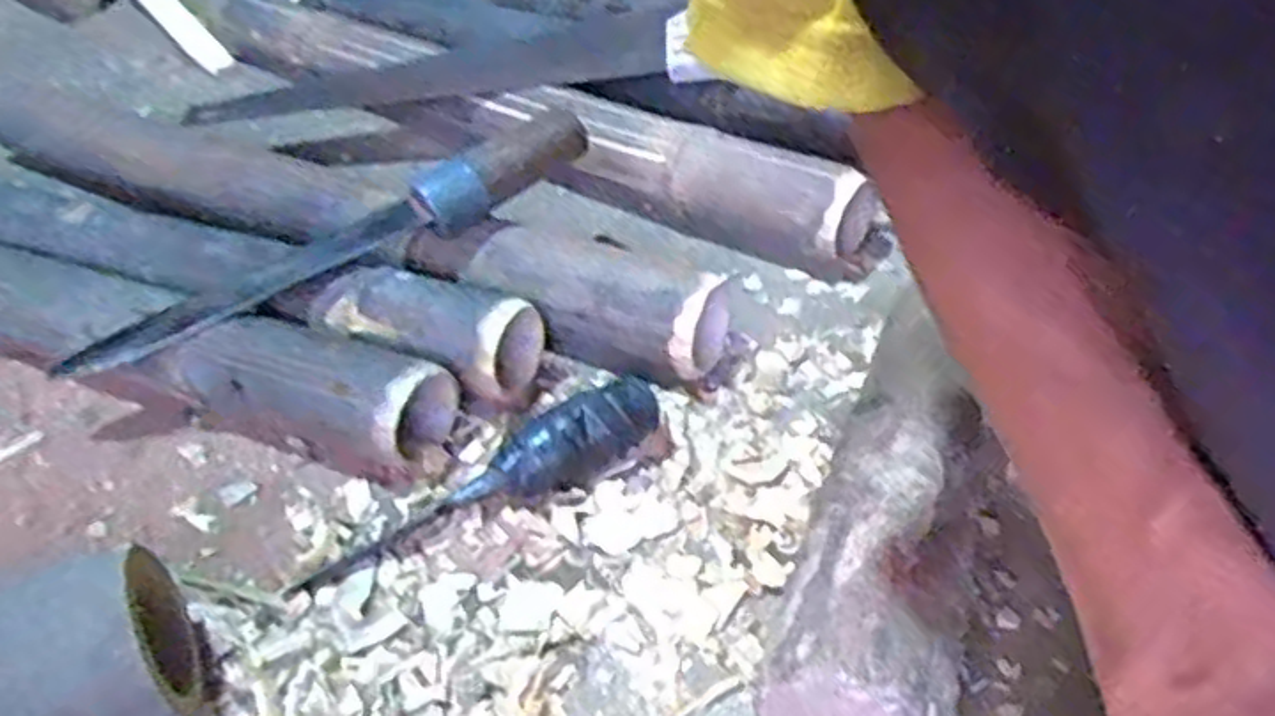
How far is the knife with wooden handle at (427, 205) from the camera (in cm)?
58.2
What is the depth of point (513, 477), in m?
0.48
